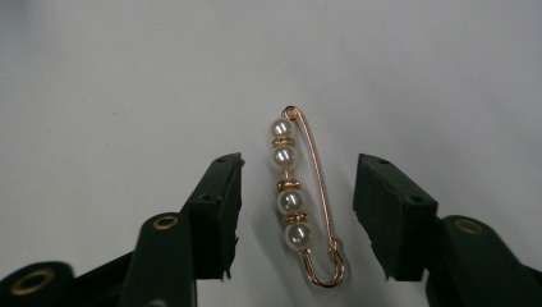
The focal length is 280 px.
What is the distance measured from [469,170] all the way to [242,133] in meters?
0.095

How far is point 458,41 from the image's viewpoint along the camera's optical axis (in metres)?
0.130

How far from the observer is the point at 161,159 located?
0.131 m

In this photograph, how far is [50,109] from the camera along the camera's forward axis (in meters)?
0.151

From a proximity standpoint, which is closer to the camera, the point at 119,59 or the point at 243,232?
the point at 243,232

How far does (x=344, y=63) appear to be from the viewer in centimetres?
13.4

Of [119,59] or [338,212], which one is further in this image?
[119,59]

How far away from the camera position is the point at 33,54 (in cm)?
16.7

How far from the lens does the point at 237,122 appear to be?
0.432 ft

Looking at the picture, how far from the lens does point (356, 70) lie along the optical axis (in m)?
0.132

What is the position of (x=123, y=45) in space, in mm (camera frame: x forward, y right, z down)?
(160, -85, -62)

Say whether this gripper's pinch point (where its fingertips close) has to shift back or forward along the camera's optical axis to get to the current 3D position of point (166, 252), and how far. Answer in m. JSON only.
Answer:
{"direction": "back", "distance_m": 0.058}

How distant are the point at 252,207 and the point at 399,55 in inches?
3.89

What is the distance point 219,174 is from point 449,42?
12.5cm

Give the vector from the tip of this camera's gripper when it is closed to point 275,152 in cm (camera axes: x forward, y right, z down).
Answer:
(0.7, -0.7, -0.7)

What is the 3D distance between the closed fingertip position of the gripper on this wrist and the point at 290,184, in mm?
6

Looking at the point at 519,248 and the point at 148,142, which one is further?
the point at 148,142

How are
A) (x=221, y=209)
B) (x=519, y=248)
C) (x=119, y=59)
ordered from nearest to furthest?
(x=221, y=209) → (x=519, y=248) → (x=119, y=59)

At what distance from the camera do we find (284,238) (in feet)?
0.363

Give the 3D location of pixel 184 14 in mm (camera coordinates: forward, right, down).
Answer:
(161, -50, -81)

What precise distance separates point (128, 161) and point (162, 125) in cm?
2.3

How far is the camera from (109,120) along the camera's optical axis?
0.468 ft

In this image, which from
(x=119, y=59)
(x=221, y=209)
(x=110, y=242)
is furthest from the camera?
(x=119, y=59)

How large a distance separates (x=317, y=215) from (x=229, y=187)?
4.9cm

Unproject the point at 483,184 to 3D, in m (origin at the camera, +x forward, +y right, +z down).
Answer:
(0.107, 0.082, 0.012)

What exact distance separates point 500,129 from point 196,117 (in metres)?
0.133

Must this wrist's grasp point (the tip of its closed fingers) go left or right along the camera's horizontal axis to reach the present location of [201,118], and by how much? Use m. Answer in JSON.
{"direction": "left", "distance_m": 0.042}
